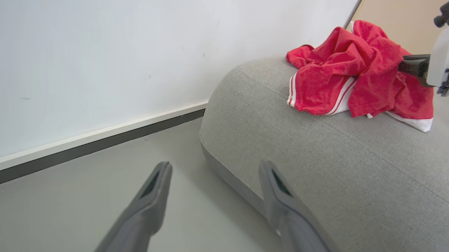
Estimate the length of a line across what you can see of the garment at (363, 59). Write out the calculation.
True span ≈ 16.8 cm
Edge pixels: (354, 116), (369, 22)
Span in the image = √((369 - 354)² + (116 - 22)²) = 95 px
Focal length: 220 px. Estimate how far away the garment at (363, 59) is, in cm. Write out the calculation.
Depth = focal length × true span / span in the image = 220 × 16.8 / 95 = 38.9 cm
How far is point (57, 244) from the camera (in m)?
0.416
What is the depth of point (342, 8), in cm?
122.2
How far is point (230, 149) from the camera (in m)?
0.513
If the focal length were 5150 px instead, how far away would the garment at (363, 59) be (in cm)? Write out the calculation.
Depth = focal length × true span / span in the image = 5150 × 16.8 / 95 = 910.7 cm
